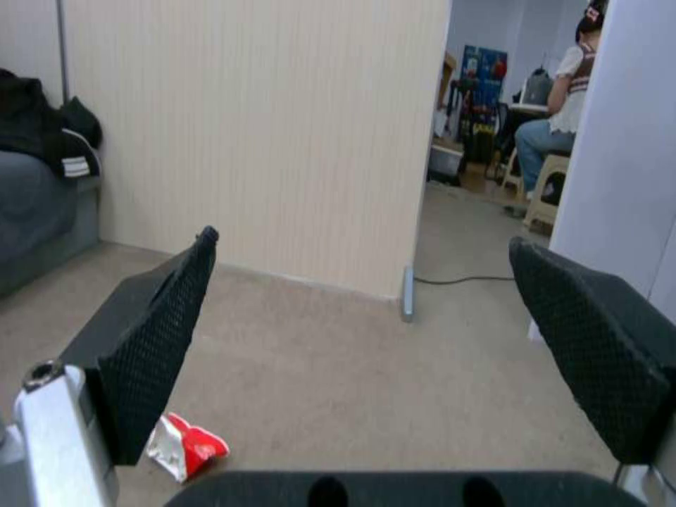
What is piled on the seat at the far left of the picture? It is a pile of dark clothing.
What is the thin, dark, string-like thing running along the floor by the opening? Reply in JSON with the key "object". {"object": "cable"}
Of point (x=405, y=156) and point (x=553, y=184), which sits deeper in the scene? point (x=553, y=184)
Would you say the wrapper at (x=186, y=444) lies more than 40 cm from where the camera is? yes
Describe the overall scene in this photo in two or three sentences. The view looks across a beige floor between two dark, textured gripper fingers, with a crumpled piece of litter on the floor at the lower left. A pale partition wall stands in the middle, with dark clothing piled on a grey seat to the left. Through an opening on the right, a person sits on a stool in another room.
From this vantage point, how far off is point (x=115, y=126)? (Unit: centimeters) 124 cm
